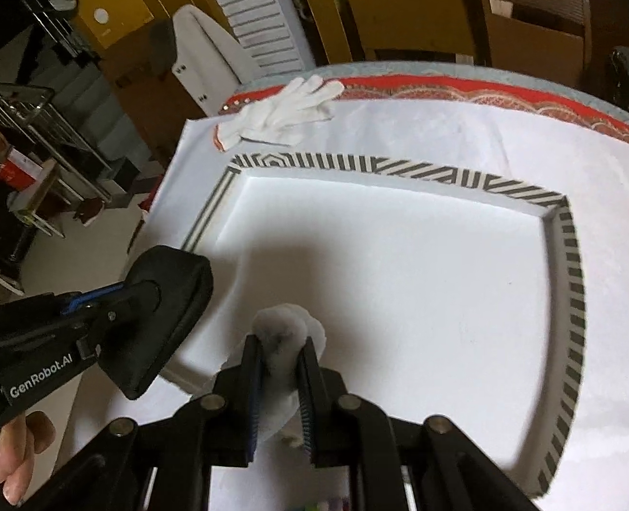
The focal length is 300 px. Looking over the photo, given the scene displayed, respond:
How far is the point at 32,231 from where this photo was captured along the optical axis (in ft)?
6.759

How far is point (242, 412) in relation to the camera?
0.230 ft

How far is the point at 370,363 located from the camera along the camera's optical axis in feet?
0.646

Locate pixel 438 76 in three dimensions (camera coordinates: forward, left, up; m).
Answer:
(0.353, -0.192, 0.263)

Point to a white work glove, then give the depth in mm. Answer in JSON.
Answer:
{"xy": [283, 110], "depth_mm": 365}

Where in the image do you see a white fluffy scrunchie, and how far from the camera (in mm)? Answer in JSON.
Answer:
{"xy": [286, 330], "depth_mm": 112}

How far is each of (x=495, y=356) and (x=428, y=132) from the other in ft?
0.791

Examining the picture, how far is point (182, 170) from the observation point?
0.378m

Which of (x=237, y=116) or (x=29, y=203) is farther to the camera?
(x=29, y=203)

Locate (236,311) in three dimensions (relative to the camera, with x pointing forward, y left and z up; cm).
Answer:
(24.3, 6.6, -4.8)

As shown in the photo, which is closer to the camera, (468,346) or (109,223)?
(468,346)

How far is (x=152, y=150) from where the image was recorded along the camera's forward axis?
0.939 m

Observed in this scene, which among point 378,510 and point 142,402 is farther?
point 142,402

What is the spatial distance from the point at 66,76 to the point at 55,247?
1815 millimetres

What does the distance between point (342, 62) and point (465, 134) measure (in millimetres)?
744

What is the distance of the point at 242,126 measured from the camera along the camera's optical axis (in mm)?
370

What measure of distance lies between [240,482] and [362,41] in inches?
38.26

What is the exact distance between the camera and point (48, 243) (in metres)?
1.891

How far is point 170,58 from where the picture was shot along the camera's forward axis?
671 millimetres
